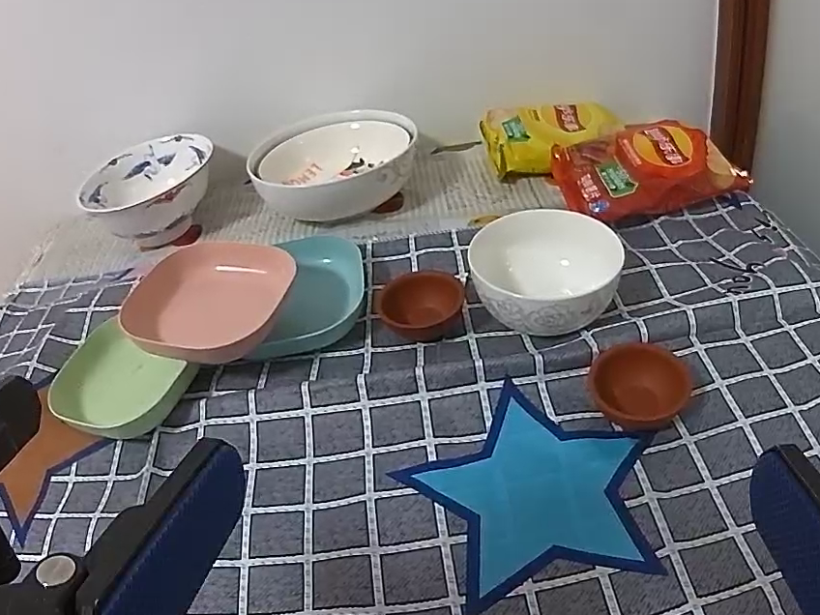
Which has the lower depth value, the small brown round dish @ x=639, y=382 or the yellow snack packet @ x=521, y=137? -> The small brown round dish
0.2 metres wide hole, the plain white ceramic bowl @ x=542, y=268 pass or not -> Yes
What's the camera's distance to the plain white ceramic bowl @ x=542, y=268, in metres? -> About 0.508 metres
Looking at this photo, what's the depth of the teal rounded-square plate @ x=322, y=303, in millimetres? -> About 515 millimetres
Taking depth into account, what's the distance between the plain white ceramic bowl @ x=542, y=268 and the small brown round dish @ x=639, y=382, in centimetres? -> About 14.1 centimetres
